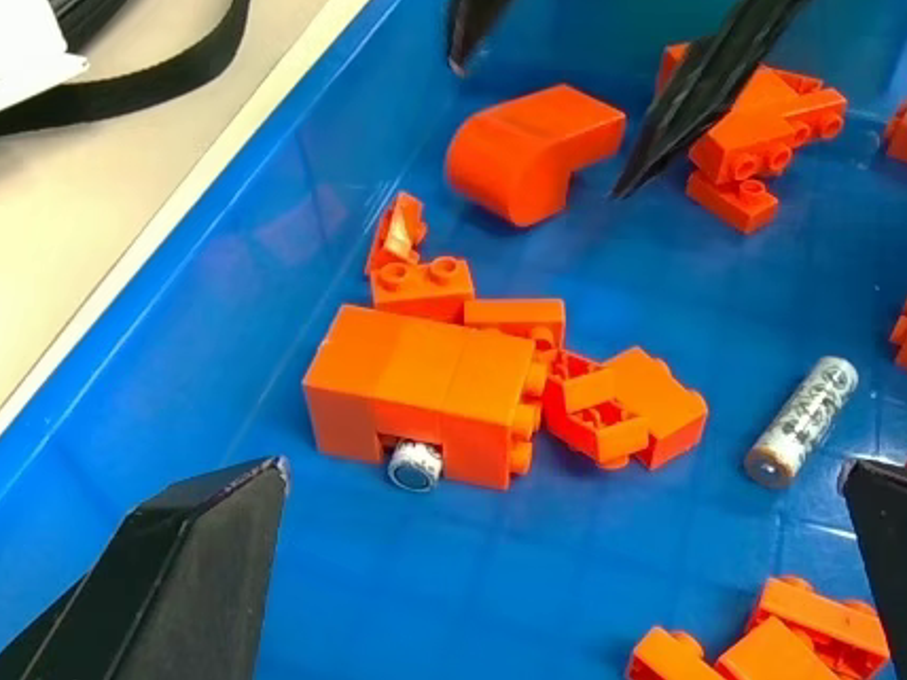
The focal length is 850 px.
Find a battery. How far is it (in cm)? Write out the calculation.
Location: (802, 426)
Edge pixels: (784, 407), (825, 438)
Size in the image = √((825 - 784)² + (438 - 407)²) = 51 px
True size ≈ 1.4 cm
Distance from the camera = focal length · true size / size in the image = 850 · 1.4 / 51 = 23.3 cm
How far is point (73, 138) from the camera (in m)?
0.33
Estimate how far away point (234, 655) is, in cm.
8.4
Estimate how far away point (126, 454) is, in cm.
18.7
